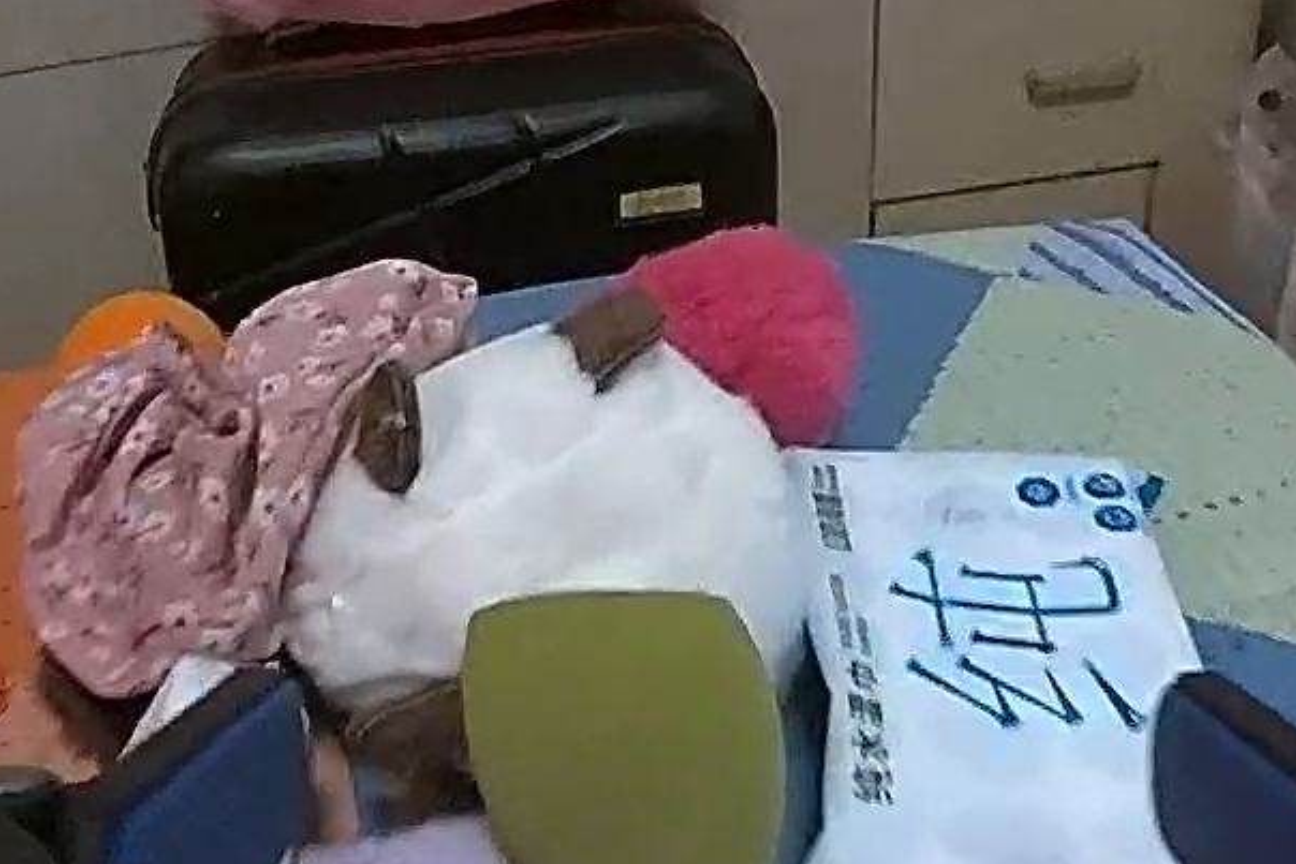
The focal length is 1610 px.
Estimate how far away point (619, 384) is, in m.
0.23
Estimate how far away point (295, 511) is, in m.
0.23
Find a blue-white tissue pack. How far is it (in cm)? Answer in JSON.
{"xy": [985, 712], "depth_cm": 23.3}
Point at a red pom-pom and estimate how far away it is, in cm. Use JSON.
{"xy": [752, 329], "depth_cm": 31.6}
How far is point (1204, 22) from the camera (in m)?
1.20
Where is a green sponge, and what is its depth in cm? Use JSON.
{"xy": [623, 779], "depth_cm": 19.0}
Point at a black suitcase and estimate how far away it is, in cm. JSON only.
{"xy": [462, 168], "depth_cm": 83.5}
